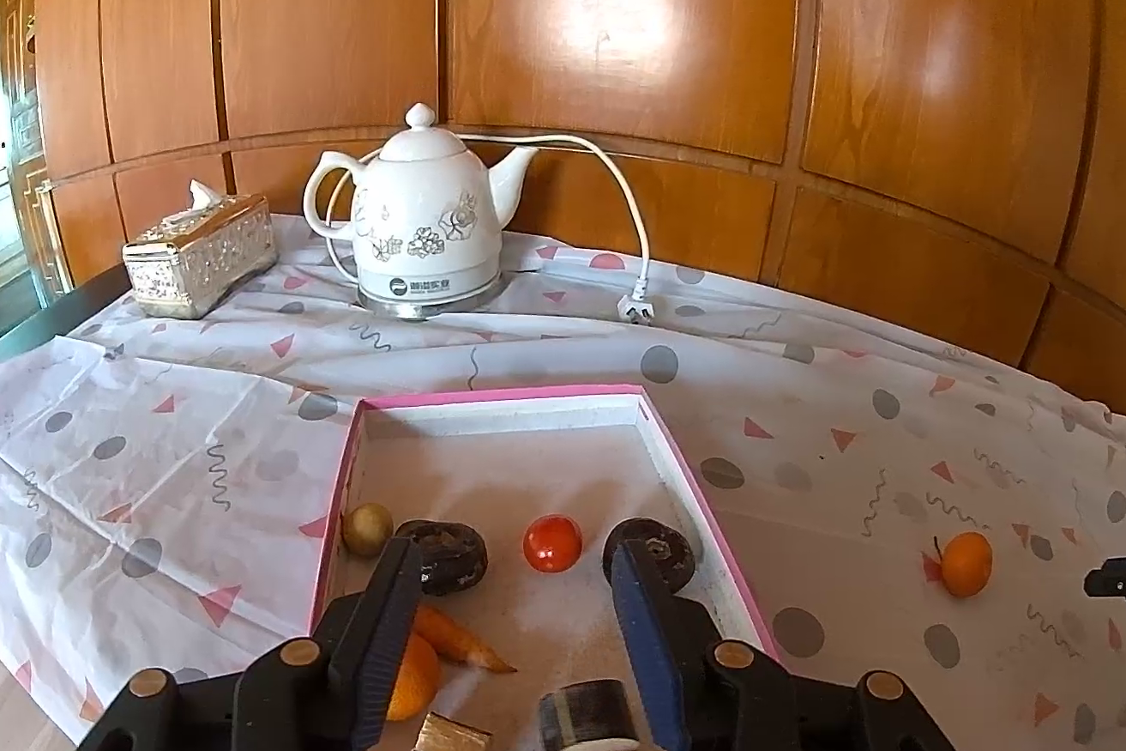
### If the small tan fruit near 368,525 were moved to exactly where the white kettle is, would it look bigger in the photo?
no

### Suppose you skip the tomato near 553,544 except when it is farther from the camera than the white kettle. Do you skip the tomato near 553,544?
yes

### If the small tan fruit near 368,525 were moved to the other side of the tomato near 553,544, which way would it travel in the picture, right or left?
right

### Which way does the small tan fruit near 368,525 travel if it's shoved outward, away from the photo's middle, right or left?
left

